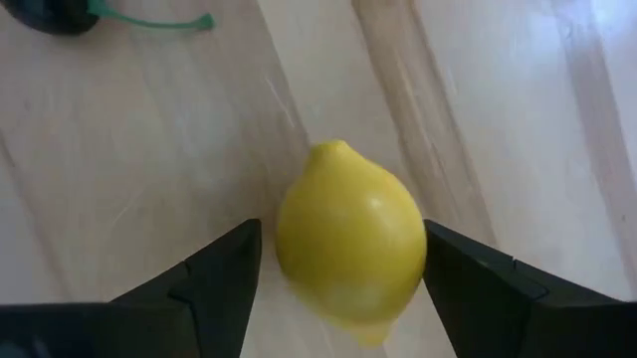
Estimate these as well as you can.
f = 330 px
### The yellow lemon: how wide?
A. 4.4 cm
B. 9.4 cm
A

